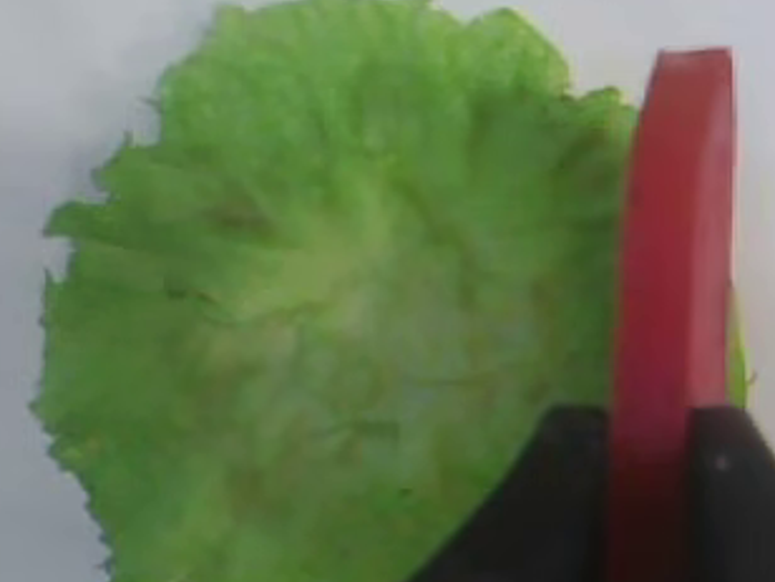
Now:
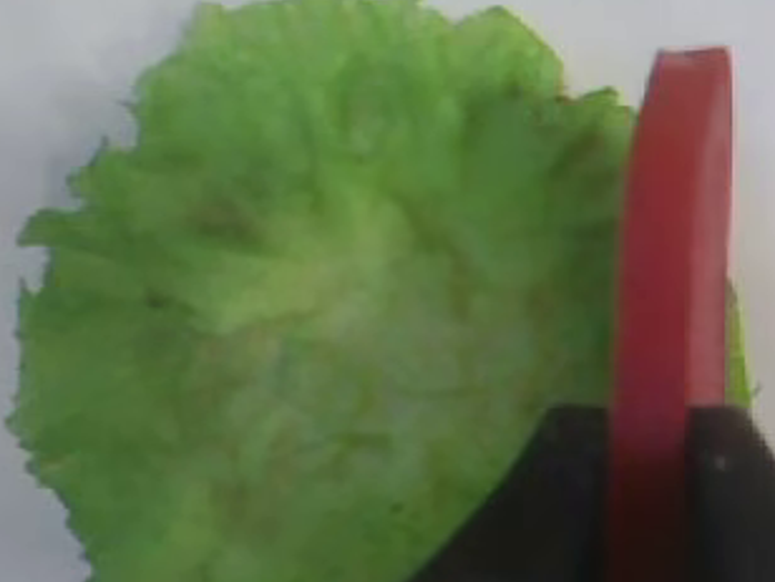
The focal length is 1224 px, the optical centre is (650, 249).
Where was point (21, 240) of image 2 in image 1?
[46, 231]
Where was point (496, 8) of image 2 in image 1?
[504, 10]
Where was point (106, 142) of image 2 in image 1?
[129, 137]
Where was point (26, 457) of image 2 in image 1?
[48, 441]
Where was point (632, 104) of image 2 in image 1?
[634, 103]
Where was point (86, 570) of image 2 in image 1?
[105, 552]
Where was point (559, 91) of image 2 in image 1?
[564, 91]
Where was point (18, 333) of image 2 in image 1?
[43, 321]
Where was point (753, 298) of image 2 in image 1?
[750, 293]
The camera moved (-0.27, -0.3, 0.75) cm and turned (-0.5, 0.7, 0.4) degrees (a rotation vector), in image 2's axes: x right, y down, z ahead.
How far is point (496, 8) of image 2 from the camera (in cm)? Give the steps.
In image 1: (504, 10)
Lens distortion: small
Without the rotation = (504, 10) rotated by (0.5, -0.7, -0.4) degrees = (487, 0)
Parallax in x = 487 - 496 = -9 px, too small to triangulate
Estimated depth ≈ 21.4 cm
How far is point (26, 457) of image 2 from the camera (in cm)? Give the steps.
In image 1: (48, 441)
Lens distortion: small
Without the rotation = (48, 441) rotated by (0.5, -0.7, -0.4) degrees = (31, 435)
Parallax in y = 435 - 457 = -22 px
Pixels from centre = 435 - 249 = 186 px
Depth = (focal length * move down - pixels from centre * move ahead) / parallax = (1224 * (-0.3) - 186 * 0.75) / (-22) = (-367.2 - 139.5) / (-22) = -506.7 / (-22) = 23.0 cm
